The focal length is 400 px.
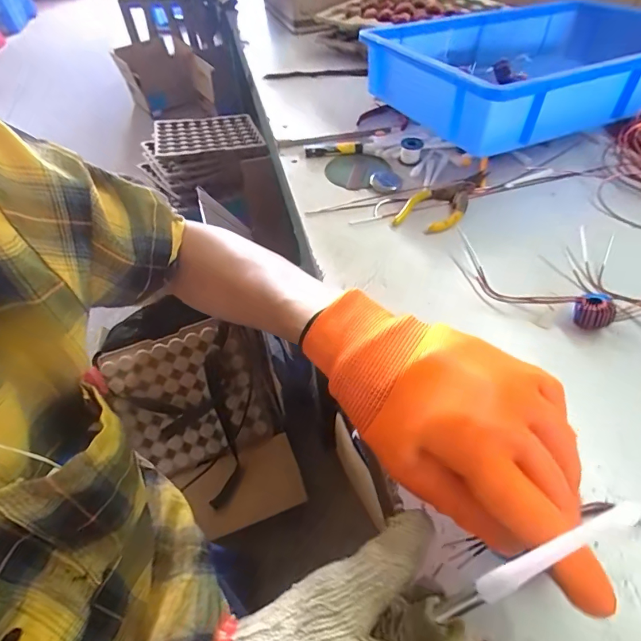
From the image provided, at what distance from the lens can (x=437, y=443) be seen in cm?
20.0

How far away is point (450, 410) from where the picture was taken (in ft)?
0.653

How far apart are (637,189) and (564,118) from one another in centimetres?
11.9

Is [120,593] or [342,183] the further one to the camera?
[342,183]

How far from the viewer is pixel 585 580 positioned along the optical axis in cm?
18.3

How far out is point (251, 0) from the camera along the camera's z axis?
1079 millimetres

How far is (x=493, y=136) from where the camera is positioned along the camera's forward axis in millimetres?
468

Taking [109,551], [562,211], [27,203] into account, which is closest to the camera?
[27,203]

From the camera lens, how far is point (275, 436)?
36.72 inches

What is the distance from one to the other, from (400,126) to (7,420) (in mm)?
565

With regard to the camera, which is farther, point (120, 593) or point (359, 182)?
point (359, 182)

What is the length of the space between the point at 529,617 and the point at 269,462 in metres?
0.737

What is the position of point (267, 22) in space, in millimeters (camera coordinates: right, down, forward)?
(-137, -771, 1046)

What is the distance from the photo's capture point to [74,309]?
26.8 cm

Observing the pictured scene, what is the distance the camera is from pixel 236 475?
893 millimetres

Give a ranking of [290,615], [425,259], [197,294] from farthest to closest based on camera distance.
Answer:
[425,259]
[197,294]
[290,615]

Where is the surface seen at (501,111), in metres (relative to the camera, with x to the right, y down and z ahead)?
(0.189, -0.219, 0.423)

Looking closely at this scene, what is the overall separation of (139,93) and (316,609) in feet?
8.810

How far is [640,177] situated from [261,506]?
85.5 cm

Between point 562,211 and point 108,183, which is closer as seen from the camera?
point 108,183

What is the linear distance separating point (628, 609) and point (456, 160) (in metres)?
0.481

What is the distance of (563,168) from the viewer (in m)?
0.506

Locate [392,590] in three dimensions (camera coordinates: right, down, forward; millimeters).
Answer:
(34, 129, 194)
